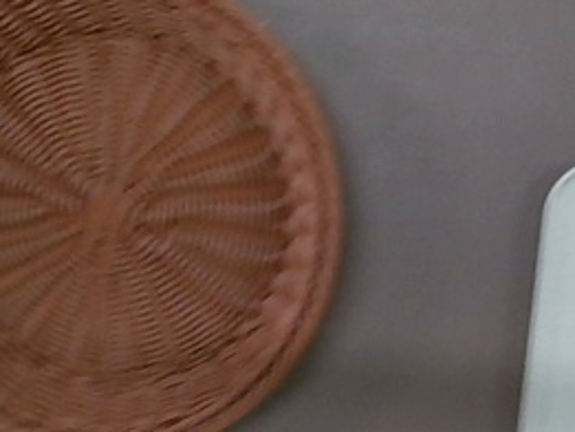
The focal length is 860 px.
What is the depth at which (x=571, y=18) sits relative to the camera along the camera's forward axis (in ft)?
1.700

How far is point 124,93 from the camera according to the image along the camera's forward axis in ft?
1.804

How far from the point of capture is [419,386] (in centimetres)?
54.2

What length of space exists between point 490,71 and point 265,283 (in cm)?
19.2

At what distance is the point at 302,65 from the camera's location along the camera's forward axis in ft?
1.790

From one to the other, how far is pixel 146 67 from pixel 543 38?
9.63 inches

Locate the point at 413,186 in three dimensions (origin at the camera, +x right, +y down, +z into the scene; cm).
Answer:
(8.0, -1.8, 53.8)

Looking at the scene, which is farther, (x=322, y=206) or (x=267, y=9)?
(x=267, y=9)

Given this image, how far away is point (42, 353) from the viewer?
1.869 ft

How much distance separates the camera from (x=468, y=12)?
1.733ft

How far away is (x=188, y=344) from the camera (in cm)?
55.0

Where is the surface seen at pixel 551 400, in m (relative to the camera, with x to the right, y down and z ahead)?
(0.170, 0.118, 0.526)

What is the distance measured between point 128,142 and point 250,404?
17.8 cm

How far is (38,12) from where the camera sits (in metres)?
0.537

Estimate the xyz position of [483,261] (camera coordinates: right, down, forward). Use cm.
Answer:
(12.5, 2.9, 53.2)

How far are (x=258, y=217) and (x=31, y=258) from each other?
14.8cm

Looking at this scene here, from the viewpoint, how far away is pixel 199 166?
544mm

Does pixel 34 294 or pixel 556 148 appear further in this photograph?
pixel 34 294

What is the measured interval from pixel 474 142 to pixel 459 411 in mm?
173
